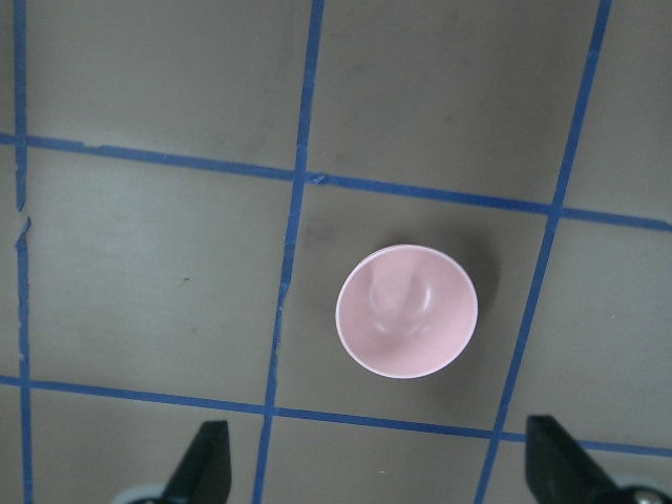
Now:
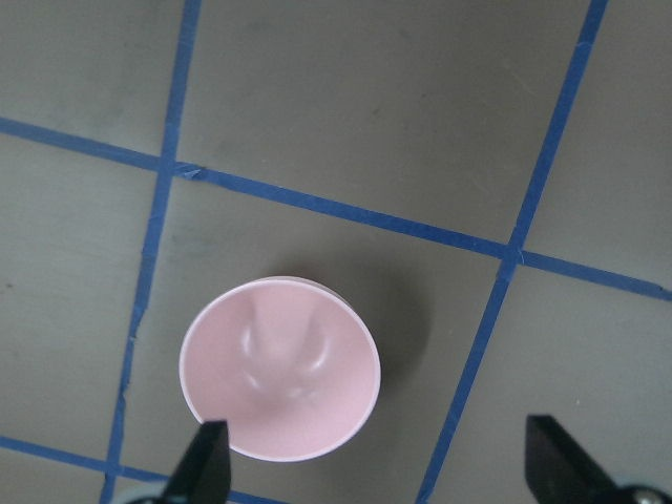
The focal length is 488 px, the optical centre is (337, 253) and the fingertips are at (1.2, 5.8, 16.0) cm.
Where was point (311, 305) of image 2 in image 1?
[414, 264]
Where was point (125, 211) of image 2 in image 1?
[270, 213]
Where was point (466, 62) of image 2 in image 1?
[511, 76]
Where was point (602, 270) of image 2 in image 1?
[621, 215]
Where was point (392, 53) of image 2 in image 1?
[457, 76]
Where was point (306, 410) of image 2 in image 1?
[417, 342]
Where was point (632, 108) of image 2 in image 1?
[632, 95]
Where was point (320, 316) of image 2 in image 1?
[422, 272]
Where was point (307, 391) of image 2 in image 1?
[416, 329]
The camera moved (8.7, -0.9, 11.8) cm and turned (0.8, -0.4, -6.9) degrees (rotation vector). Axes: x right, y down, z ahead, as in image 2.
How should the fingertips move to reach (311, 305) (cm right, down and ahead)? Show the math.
Match in image 1: (414, 264)
Lens distortion: small
Corrected for the turn = (414, 264) rotated by (-0.8, 0.4, 6.9) degrees = (415, 280)
Shift in x = 415 - 311 = 104 px
Pixels from centre = 415 - 337 = 78 px
Depth = (focal length × move right - pixels from centre × move ahead) / shift = (488 × 8.7 - 78 × 11.8) / 104 = (4245.6 - 920.4) / 104 = 3325.2 / 104 = 32.0 cm
Right of the camera = (x - centre x) × depth / focal length = (311 - 337) × 32.0 / 488 = -1.7 cm
Down from the camera = (y - centre y) × depth / focal length = (305 - 253) × 32.0 / 488 = 3.4 cm
From the fingertips = (right, down, depth) - fingertips = (-1.7, 3.4, 32.0) - (1.2, 5.8, 16.0) = (-2.9, -2.4, 16.0) cm
Between the fingers? no
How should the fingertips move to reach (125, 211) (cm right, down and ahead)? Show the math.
Match in image 1: (270, 213)
Lens distortion: small
Corrected for the turn = (270, 213) rotated by (-0.8, 0.4, 6.9) degrees = (278, 212)
Shift in x = 278 - 125 = 153 px
Pixels from centre = 278 - 337 = -59 px
Depth = (focal length × move right - pixels from centre × move ahead) / shift = (488 × 8.7 - (-59) × 11.8) / 153 = (4245.6 - (-696.2)) / 153 = 4941.8 / 153 = 32.3 cm
Right of the camera = (x - centre x) × depth / focal length = (125 - 337) × 32.3 / 488 = -14.0 cm
Down from the camera = (y - centre y) × depth / focal length = (211 - 253) × 32.3 / 488 = -2.8 cm
From the fingertips = (right, down, depth) - fingertips = (-14.0, -2.8, 32.3) - (1.2, 5.8, 16.0) = (-15.2, -8.6, 16.3) cm
Between the fingers? no
